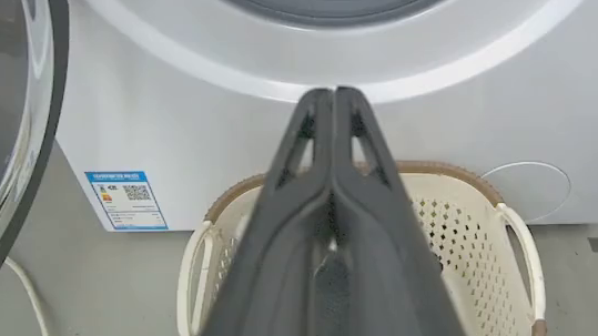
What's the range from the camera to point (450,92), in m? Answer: Estimated at 0.496 m.
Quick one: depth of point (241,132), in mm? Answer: It's about 559 mm away.
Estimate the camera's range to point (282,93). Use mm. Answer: 526 mm or so.
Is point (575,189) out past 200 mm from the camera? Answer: yep
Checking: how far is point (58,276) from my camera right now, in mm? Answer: Looks like 715 mm.
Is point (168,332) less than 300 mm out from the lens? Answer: nope
